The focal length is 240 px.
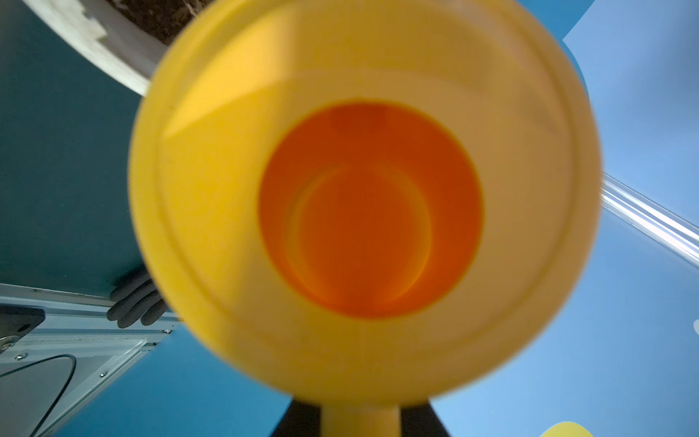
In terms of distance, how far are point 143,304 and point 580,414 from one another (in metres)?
0.649

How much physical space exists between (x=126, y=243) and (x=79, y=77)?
0.614ft

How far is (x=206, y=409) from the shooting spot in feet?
1.332

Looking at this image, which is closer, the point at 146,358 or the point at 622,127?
the point at 622,127

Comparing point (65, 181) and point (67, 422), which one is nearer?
point (65, 181)

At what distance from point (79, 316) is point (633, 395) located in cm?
77.7

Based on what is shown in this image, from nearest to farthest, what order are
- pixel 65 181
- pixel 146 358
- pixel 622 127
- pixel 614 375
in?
pixel 65 181 → pixel 614 375 → pixel 622 127 → pixel 146 358

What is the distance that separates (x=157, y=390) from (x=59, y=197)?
38.2cm

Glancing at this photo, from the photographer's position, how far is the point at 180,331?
1.536 feet

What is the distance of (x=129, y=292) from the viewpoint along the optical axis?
325 millimetres

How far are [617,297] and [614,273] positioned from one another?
1.50 inches

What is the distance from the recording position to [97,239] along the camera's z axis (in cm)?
27.4

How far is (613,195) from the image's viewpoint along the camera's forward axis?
457 millimetres

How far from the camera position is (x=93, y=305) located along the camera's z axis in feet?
1.049

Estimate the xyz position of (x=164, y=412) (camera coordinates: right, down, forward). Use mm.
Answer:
(-318, 331, 421)

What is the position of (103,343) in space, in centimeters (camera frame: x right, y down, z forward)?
(-37.3, 19.5, 37.1)

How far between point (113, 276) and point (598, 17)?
2.368 ft

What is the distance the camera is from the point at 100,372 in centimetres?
41.0

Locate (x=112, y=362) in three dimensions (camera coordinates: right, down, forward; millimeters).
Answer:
(-400, 247, 414)

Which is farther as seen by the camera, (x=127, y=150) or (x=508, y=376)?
(x=508, y=376)

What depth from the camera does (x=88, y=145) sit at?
8.61 inches

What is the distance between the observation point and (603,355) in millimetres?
382

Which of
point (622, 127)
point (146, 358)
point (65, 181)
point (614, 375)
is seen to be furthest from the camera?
point (146, 358)
